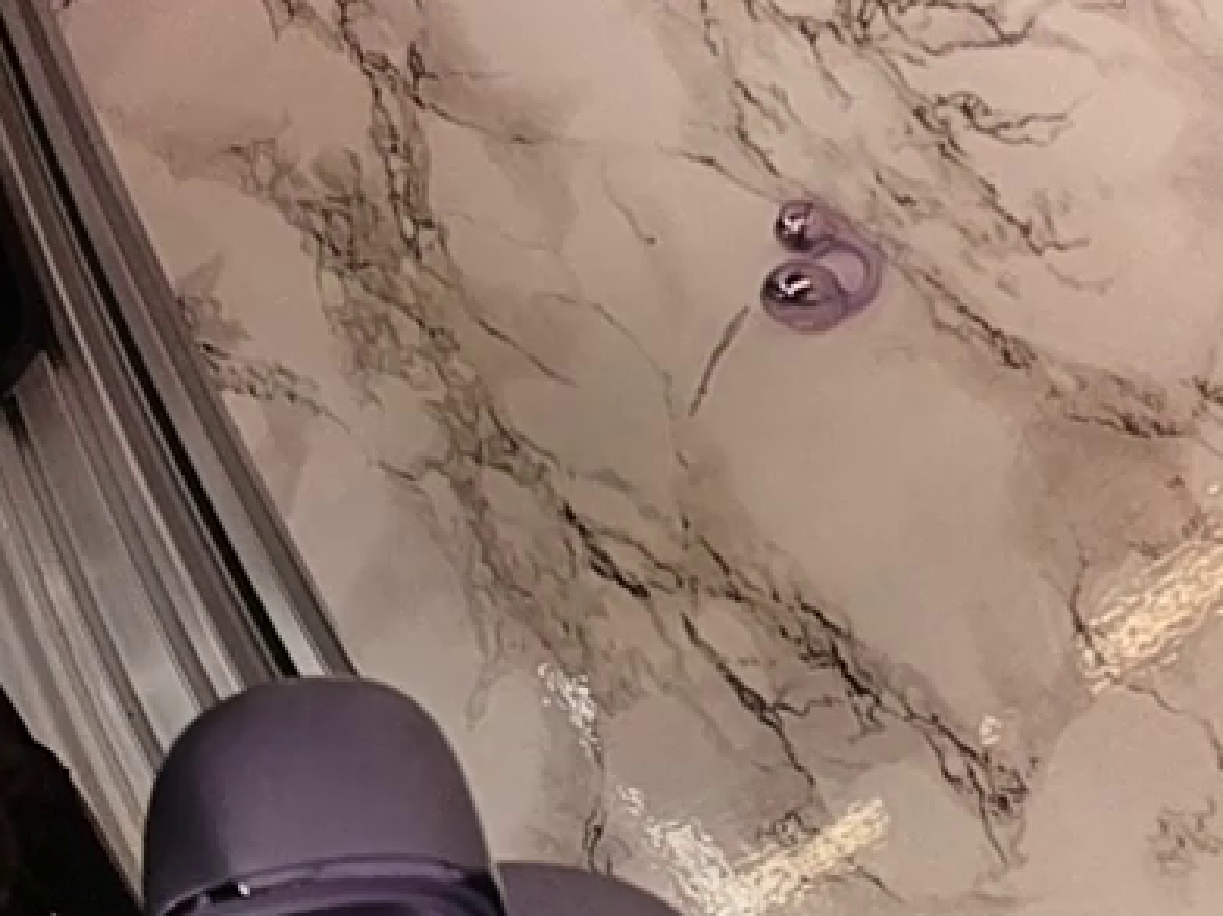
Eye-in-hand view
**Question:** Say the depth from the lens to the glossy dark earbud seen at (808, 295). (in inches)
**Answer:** Somewhere near 9.5 inches.

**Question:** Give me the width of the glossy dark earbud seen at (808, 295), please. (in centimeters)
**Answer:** About 2.2 centimeters across.

